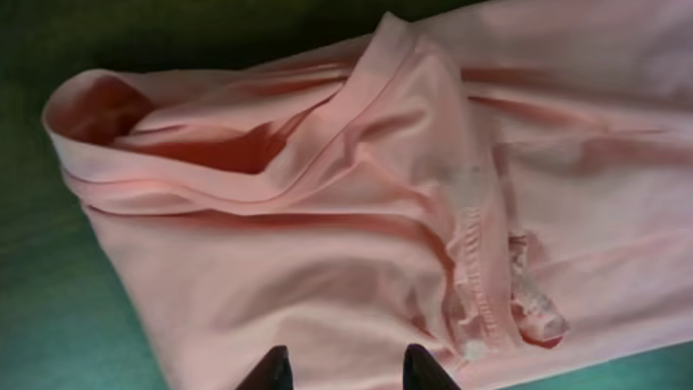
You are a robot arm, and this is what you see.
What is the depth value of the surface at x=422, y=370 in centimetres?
~7.8 cm.

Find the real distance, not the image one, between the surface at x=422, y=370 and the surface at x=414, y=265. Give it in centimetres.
~14.7 cm.

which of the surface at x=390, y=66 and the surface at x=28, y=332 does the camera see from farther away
The surface at x=28, y=332.

